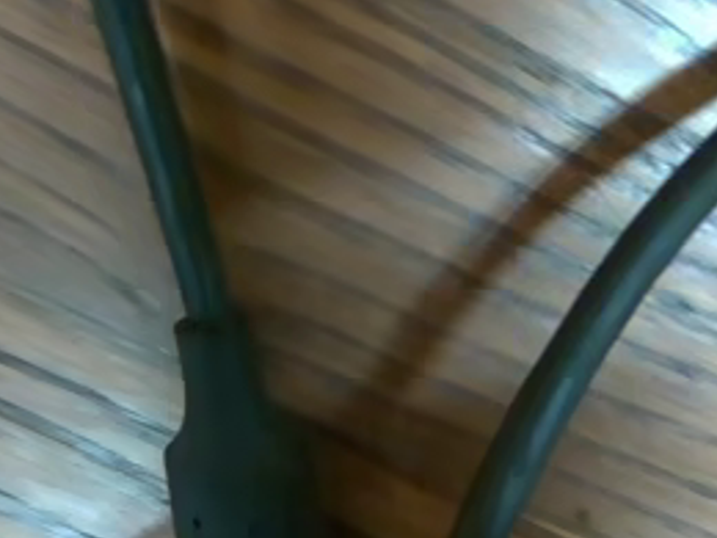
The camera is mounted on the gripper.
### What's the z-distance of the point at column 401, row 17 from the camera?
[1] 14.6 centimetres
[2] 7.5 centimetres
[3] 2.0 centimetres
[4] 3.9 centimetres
2

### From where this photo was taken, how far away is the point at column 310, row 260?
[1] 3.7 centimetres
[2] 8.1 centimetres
2

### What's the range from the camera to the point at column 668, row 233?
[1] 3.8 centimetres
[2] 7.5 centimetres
2

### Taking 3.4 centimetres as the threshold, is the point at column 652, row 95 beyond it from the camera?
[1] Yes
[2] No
1

